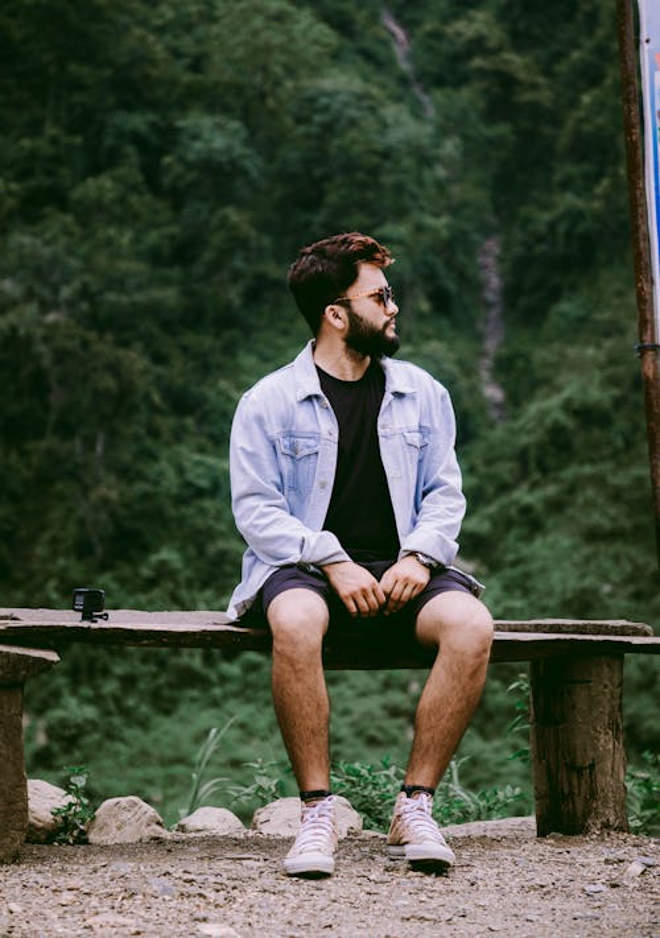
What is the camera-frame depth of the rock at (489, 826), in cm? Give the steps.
Edges: (443, 834), (536, 826)
Actual span across the line of sight ≈ 30.6 cm
Span in the image = sqrt((536 - 443)^2 + (834 - 826)^2) = 93 px
Focal length ≈ 1150 px
Distance from the camera = focal length * actual span / span in the image = 1150 * 30.6 / 93 = 378.4 cm
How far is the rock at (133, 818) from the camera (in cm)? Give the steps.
Edges: (87, 837), (166, 829)
Actual span across the line of sight ≈ 24.4 cm
Span in the image = sqrt((166 - 87)^2 + (837 - 829)^2) = 79 px
Distance from the camera = focal length * actual span / span in the image = 1150 * 24.4 / 79 = 355.2 cm
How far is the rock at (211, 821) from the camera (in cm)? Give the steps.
Edges: (176, 827), (247, 829)
Actual span across the line of sight ≈ 23.4 cm
Span in the image = sqrt((247 - 176)^2 + (829 - 827)^2) = 71 px
Distance from the camera = focal length * actual span / span in the image = 1150 * 23.4 / 71 = 379.0 cm
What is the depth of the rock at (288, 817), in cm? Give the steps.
Edges: (252, 817), (361, 817)
Actual span across the line of sight ≈ 35.0 cm
Span in the image = 361 - 252 = 109 px
Distance from the camera = focal length * actual span / span in the image = 1150 * 35.0 / 109 = 369.3 cm
